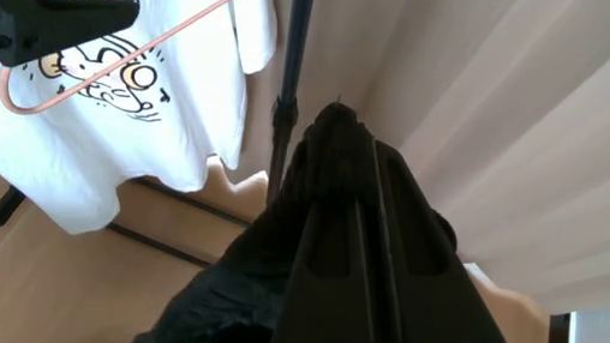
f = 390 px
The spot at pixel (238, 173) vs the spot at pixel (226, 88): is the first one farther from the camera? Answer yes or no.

yes

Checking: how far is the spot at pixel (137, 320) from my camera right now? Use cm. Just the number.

109.4

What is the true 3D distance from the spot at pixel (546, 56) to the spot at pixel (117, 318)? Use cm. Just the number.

116.8

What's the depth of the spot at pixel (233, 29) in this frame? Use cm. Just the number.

59.1

